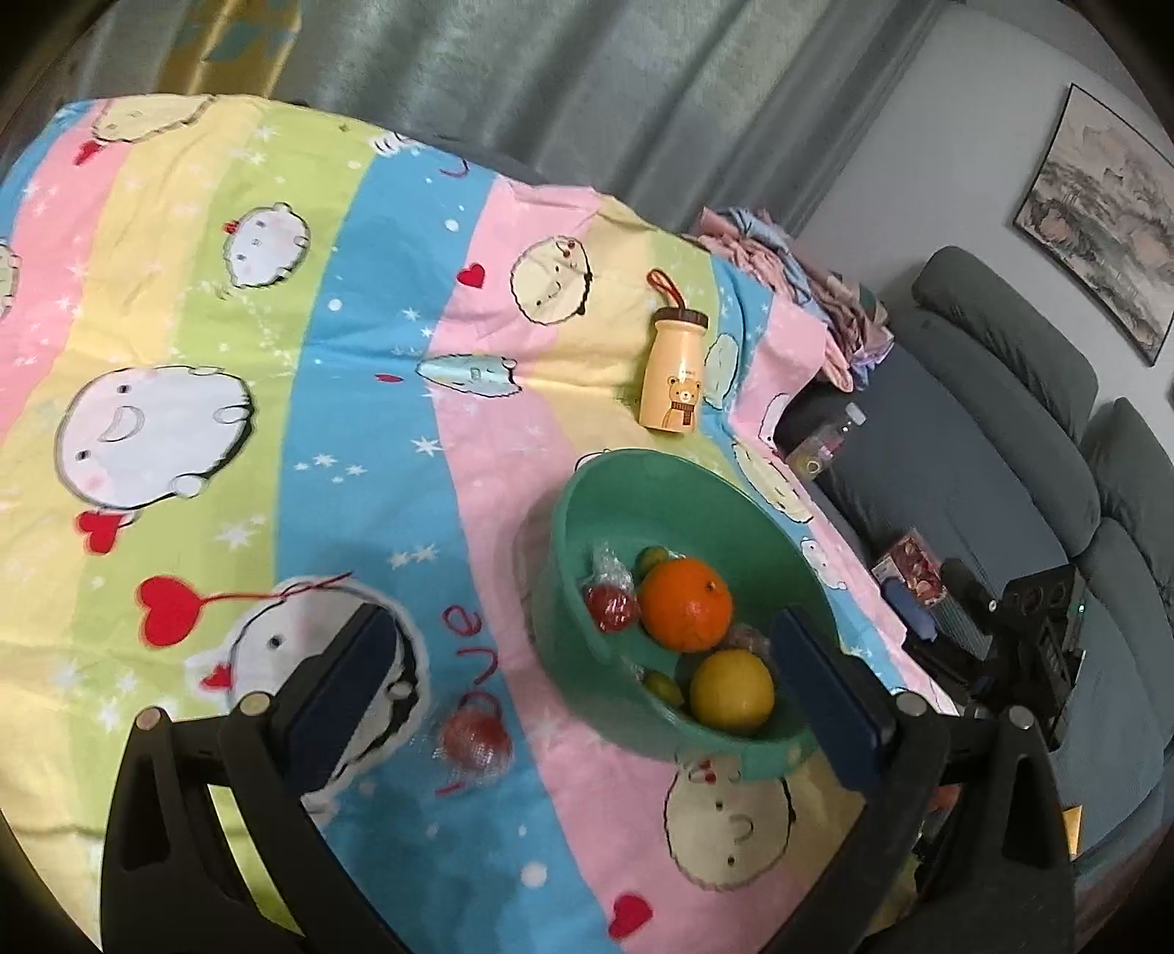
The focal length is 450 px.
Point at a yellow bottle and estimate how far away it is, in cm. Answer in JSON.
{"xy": [675, 366], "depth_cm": 47.4}
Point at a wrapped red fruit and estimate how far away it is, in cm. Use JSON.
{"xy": [475, 739], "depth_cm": 16.5}
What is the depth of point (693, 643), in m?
0.26
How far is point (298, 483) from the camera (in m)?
0.24
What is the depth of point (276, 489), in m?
0.23
